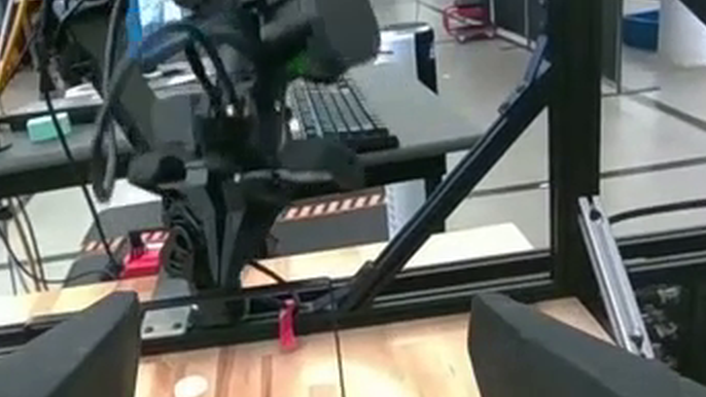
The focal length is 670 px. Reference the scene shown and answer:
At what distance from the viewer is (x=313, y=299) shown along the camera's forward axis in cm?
70.3

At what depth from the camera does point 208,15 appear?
0.491 metres

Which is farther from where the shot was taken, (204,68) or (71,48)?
(71,48)

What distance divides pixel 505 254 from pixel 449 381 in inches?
7.59

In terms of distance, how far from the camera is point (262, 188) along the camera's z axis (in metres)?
0.492

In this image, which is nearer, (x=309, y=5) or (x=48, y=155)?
(x=309, y=5)

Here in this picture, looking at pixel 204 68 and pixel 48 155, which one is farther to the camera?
pixel 48 155

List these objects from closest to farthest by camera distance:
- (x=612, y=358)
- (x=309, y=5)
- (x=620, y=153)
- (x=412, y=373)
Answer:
(x=612, y=358) < (x=309, y=5) < (x=412, y=373) < (x=620, y=153)

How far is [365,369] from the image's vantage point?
24.45 inches

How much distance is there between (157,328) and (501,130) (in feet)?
1.294

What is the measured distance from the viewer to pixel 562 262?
0.686 meters

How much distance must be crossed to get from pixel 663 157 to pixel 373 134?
2545mm

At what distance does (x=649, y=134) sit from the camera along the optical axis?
3438mm

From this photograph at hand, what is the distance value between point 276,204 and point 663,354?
47.4cm

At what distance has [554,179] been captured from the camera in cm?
65.9

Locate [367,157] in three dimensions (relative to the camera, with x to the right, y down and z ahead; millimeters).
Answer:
(16, -58, 961)

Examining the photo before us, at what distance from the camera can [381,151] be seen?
3.151ft

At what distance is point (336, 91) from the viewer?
4.016 feet

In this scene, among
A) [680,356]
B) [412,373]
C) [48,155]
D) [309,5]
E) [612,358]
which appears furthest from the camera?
[48,155]

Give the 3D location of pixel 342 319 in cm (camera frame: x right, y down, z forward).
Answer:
(-1.3, 12.3, 68.3)

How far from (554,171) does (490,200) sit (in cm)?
219.7

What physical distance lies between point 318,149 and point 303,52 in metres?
0.070

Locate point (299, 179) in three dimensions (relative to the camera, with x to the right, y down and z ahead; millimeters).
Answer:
(-40, -13, 477)
